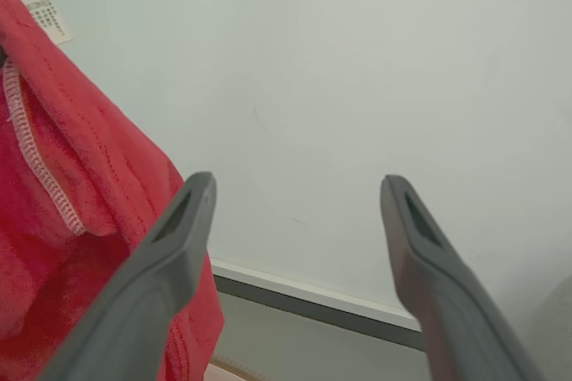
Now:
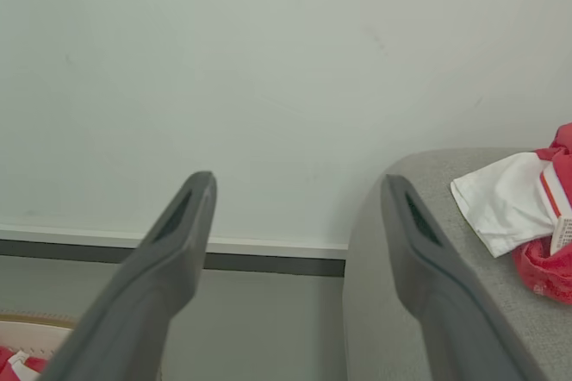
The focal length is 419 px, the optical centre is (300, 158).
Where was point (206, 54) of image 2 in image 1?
[401, 124]
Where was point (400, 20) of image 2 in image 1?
out of view
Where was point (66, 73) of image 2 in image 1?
[267, 129]
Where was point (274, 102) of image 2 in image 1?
[466, 178]
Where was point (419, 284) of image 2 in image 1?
on the gripper
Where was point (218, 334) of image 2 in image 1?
out of view
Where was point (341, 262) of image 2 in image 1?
hidden
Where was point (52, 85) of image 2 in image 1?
[253, 138]
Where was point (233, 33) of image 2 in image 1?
[433, 105]
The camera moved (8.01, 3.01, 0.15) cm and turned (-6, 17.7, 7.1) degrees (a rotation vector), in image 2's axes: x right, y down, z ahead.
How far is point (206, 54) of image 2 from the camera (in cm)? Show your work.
Same point in image 1: (401, 124)
Lens distortion: small
Corrected for the turn = (401, 124) rotated by (6, -17.7, -7.1) degrees = (263, 76)
Shift in x = 263 - 206 = 57 px
Pixels from centre = 263 - 300 = -37 px
Depth = (focal length * move right - pixels from centre * move ahead) / shift = (419 * 8.01 - (-37) * 0.15) / 57 = (3356.19 - (-5.55)) / 57 = 3361.74 / 57 = 59.0 cm
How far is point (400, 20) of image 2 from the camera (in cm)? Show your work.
Same point in image 1: out of view, so can't triangulate
Depth by eye ~ 55.5 cm
